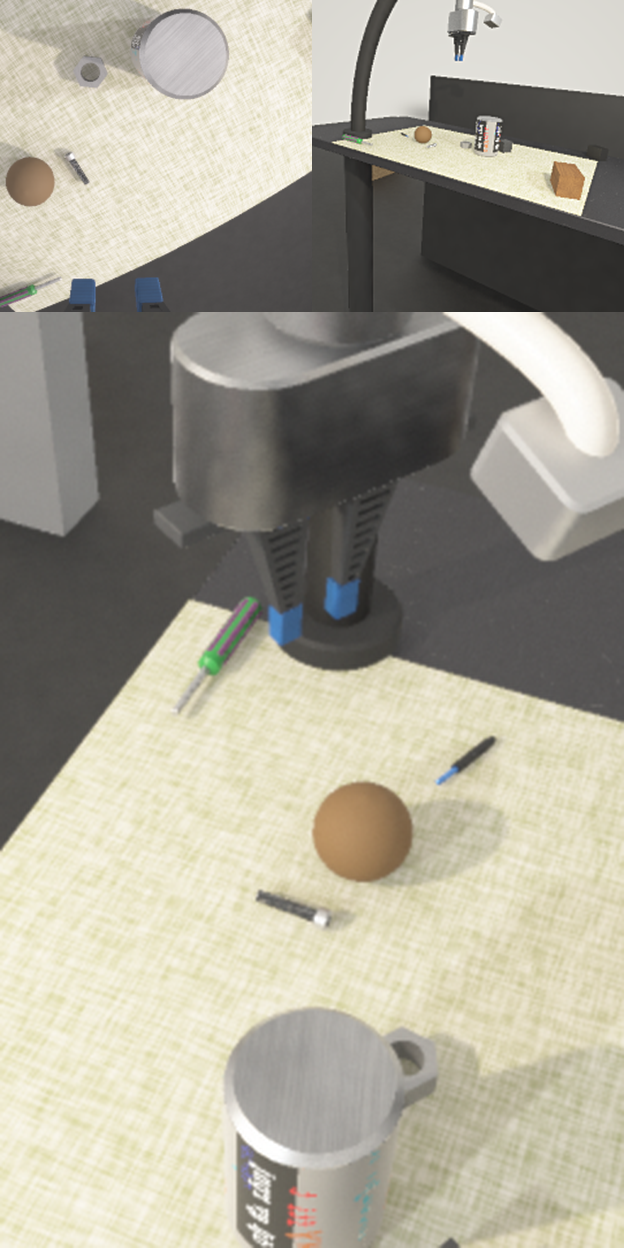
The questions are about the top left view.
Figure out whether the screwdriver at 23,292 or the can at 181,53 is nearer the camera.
the can
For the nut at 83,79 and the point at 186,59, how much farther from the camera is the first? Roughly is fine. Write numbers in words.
eighty-five millimetres
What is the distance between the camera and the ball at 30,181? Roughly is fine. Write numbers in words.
three hundred twenty-six millimetres
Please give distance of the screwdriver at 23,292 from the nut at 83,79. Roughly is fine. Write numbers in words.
three hundred seventeen millimetres
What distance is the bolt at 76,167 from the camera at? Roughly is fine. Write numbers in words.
three hundred seventy-four millimetres
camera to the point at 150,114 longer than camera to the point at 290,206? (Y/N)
N
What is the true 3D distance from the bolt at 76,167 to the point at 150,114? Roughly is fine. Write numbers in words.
one hundred five millimetres
